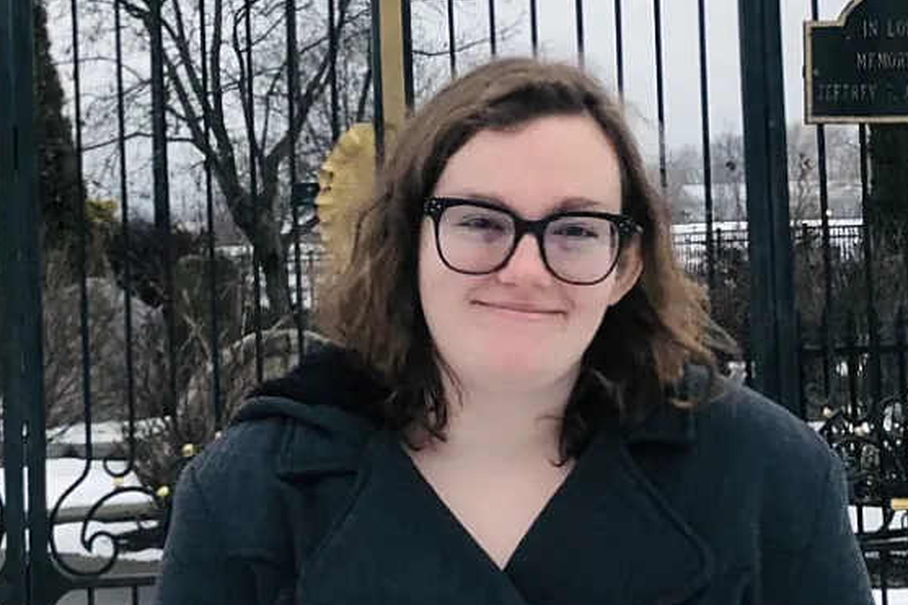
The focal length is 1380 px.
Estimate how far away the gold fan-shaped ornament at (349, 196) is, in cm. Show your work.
Edges: (371, 123), (326, 260)
Real size ~ 36.0 cm
Apparent size = sqrt((371 - 326)**2 + (260 - 123)**2) = 144 px
Depth = focal length * real size / apparent size = 1380 * 36.0 / 144 = 345.0 cm
